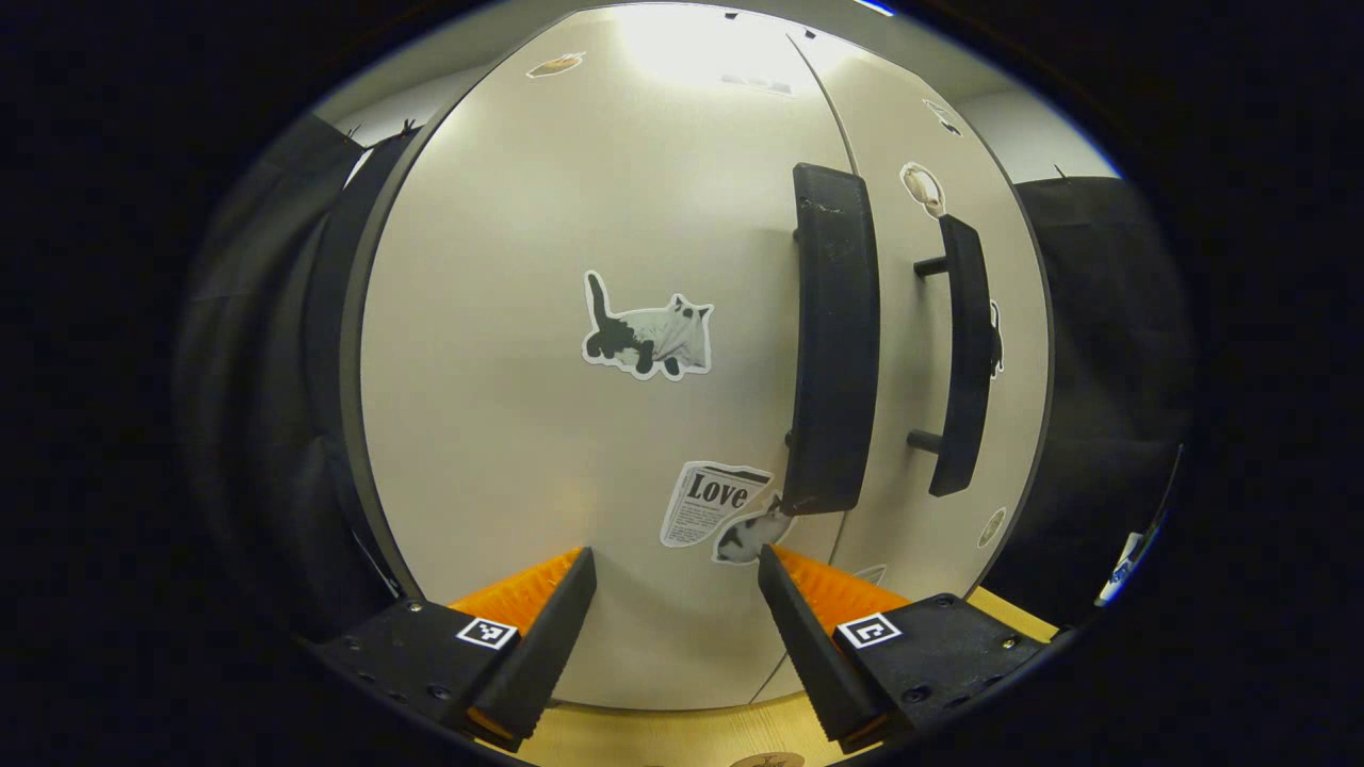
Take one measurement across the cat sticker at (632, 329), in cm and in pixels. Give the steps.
True span ≈ 5.2 cm
Edges: (589, 318), (711, 351)
Apparent span = sqrt((711 - 589)^2 + (351 - 318)^2) = 126 px
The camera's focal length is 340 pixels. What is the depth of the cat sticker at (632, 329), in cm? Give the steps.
Depth = focal length * true span / apparent span = 340 * 5.2 / 126 = 14.0 cm
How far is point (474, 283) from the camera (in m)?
0.123
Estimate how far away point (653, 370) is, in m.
0.135
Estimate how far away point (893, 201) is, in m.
0.137
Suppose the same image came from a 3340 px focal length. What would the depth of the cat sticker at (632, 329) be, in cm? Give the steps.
Depth = focal length * true span / apparent span = 3340 * 5.2 / 126 = 137.8 cm
